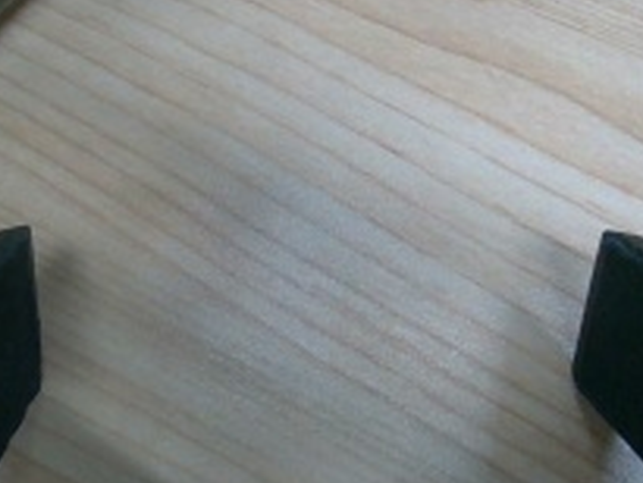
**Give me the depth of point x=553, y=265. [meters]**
0.114 m

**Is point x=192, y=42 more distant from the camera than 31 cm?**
no

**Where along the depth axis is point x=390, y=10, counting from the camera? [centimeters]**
13.7 cm

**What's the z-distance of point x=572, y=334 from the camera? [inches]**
4.3 in

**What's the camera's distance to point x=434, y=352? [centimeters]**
10.5 cm

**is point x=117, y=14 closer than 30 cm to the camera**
yes

